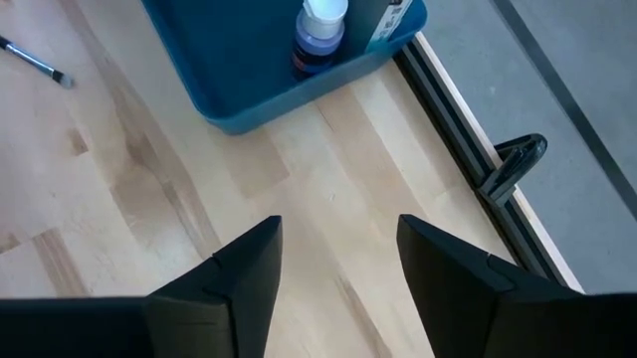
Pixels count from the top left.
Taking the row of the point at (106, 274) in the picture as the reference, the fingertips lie above it.
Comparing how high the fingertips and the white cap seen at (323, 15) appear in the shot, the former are lower.
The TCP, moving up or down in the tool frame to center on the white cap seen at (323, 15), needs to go 7.8 centimeters up.
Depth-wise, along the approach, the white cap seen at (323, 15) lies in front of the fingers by 11.9 centimeters.
